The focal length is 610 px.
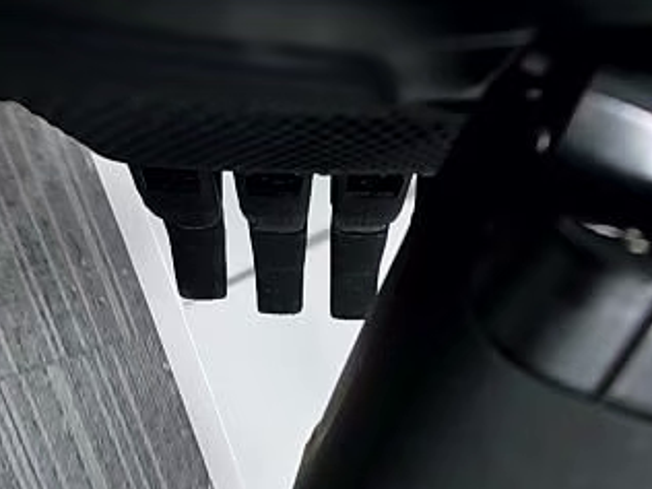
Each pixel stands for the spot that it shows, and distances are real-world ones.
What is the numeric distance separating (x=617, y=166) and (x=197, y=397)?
550 mm

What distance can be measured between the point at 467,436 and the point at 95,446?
0.578 meters

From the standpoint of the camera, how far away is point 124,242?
1.991 ft

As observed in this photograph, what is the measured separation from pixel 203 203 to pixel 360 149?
2.41 inches

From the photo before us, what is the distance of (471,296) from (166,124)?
0.137 feet

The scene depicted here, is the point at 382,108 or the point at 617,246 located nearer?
the point at 617,246

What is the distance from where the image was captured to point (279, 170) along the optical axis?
8.5 centimetres

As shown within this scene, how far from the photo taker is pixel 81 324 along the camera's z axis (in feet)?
1.866

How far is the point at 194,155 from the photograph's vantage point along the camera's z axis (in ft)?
0.265

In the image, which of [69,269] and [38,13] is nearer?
[38,13]

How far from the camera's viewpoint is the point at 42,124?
59.6 centimetres

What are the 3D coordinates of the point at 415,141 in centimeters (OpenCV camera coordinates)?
(1.1, -1.2, 7.7)

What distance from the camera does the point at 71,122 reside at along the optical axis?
7.1 centimetres

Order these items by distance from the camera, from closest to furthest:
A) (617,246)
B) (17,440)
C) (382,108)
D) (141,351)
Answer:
1. (617,246)
2. (382,108)
3. (17,440)
4. (141,351)

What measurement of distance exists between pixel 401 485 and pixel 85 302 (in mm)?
579

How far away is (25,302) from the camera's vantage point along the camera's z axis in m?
0.551

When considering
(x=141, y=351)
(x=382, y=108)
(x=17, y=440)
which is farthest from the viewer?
(x=141, y=351)

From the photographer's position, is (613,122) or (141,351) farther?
(141,351)

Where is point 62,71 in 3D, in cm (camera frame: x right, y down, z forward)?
(-2.3, -1.5, 5.6)

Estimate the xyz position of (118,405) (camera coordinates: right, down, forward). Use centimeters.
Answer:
(-19.8, 15.2, 56.7)

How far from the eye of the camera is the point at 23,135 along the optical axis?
1.917ft

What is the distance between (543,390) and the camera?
4.2cm
